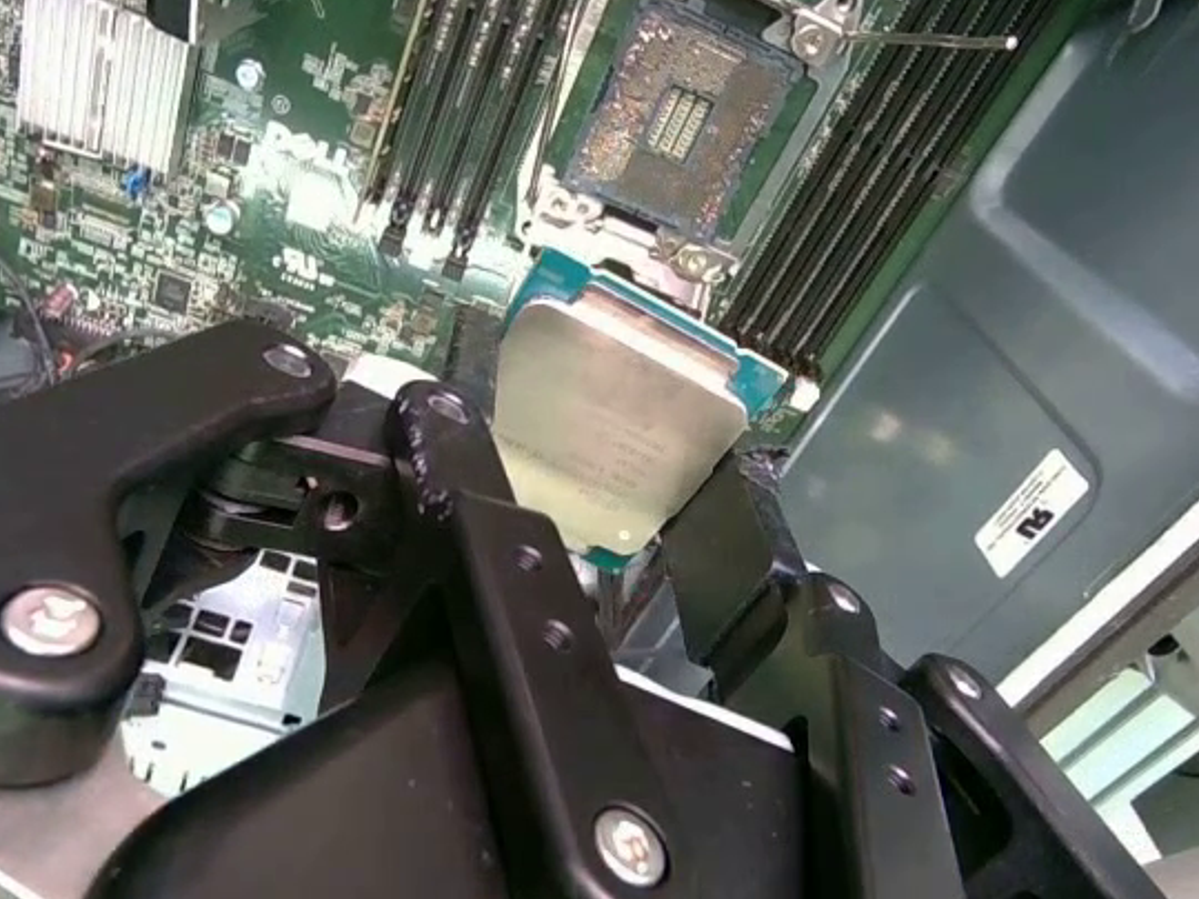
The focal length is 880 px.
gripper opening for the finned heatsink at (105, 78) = 1.9in.
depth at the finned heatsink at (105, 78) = 9.7in.
